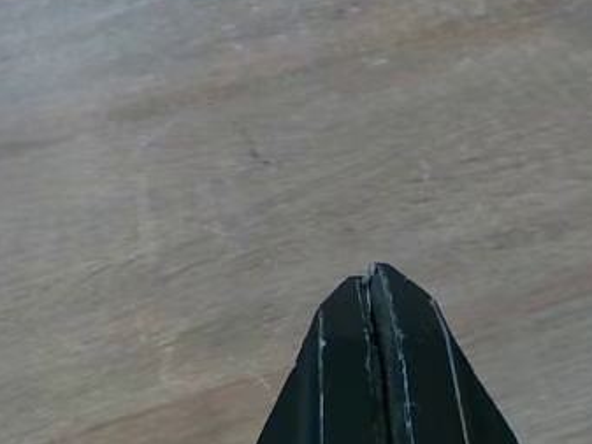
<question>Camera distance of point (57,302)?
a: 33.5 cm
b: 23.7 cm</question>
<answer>b</answer>
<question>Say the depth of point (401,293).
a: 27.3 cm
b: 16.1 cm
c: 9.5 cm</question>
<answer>c</answer>
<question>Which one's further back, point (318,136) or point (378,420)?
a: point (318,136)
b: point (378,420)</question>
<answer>a</answer>
